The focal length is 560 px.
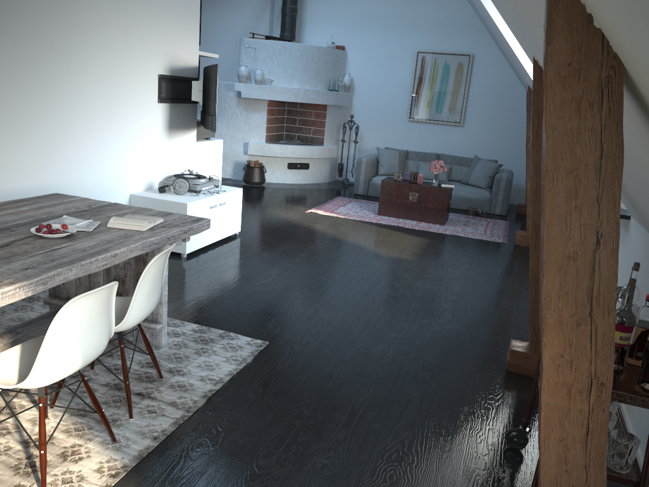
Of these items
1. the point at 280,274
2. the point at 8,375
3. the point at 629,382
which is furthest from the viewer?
the point at 280,274

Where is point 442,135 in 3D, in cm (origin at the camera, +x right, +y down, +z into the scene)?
(205, -189, 981)

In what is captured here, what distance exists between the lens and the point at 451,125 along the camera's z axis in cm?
973

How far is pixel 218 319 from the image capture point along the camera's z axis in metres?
3.84

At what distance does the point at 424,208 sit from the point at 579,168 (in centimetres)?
638

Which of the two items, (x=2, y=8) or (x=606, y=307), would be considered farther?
(x=2, y=8)

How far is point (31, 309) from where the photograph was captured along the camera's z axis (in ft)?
12.2

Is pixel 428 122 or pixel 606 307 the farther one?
pixel 428 122

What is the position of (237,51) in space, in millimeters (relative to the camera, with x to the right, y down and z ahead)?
(-1618, -3597, 10511)

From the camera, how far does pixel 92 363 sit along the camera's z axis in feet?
9.87

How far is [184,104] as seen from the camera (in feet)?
18.9

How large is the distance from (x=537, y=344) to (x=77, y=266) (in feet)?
8.49

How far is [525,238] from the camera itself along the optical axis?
6.71m

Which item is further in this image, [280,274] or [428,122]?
[428,122]

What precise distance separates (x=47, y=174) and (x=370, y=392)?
290cm

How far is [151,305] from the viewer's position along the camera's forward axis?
265 centimetres

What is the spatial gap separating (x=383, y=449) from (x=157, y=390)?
118 cm

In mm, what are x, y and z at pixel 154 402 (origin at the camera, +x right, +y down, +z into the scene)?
(-843, 787, 2785)

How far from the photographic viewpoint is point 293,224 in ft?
22.2

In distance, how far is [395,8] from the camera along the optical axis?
379 inches

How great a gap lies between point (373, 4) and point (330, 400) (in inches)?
331

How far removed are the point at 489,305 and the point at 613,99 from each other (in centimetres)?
363

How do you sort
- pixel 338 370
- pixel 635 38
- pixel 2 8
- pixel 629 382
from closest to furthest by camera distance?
pixel 635 38, pixel 629 382, pixel 338 370, pixel 2 8
